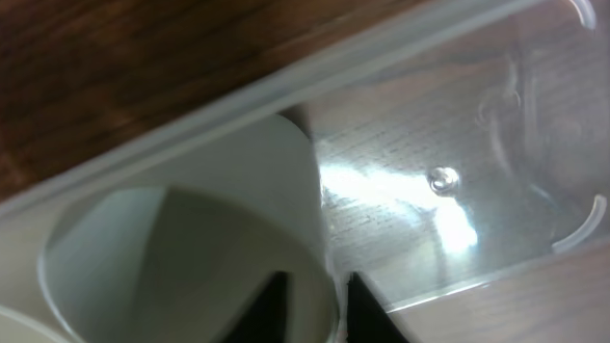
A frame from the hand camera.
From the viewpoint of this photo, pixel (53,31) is 0.140 meters away.
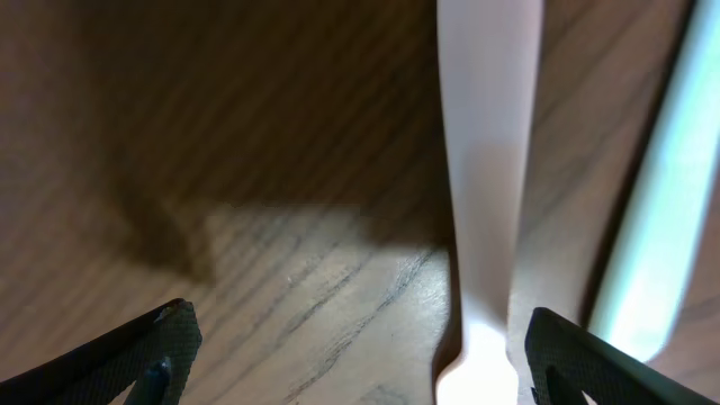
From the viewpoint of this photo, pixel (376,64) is 0.086 meters away.
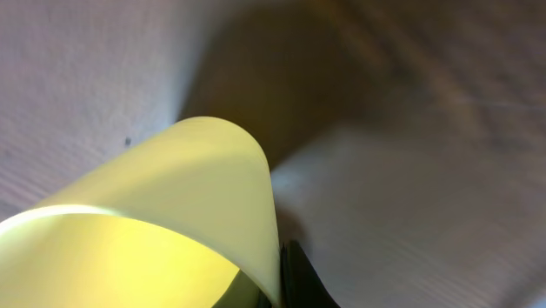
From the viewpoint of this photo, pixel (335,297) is 0.191 meters away.
